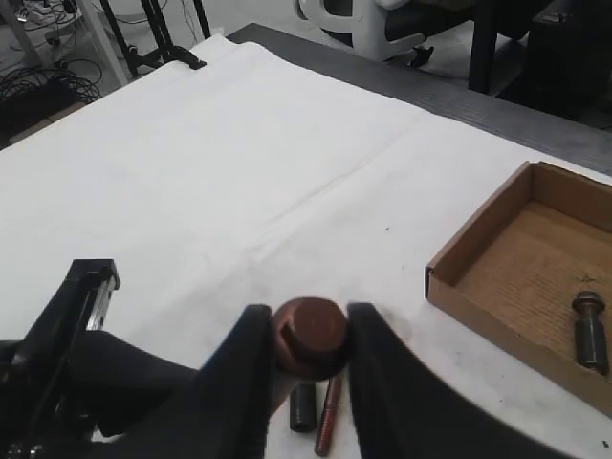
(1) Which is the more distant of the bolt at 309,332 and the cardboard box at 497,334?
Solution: The cardboard box is more distant.
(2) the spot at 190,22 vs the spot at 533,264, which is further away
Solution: The spot at 190,22 is the more distant one.
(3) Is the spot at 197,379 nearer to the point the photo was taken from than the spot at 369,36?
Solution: yes
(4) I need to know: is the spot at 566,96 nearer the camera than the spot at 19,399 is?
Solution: no
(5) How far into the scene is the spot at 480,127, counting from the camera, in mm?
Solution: Its depth is about 518 millimeters.
